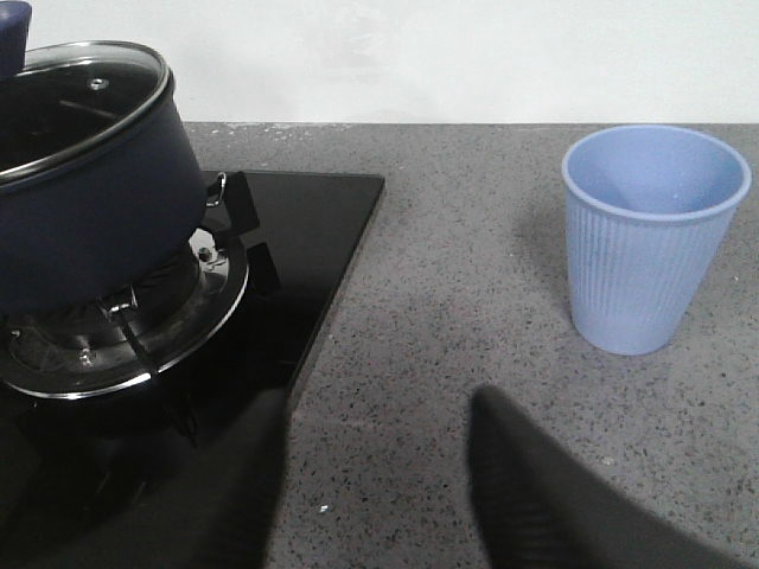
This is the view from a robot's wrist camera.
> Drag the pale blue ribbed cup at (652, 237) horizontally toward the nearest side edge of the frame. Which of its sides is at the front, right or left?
right
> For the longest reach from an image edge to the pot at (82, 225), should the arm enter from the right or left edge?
right
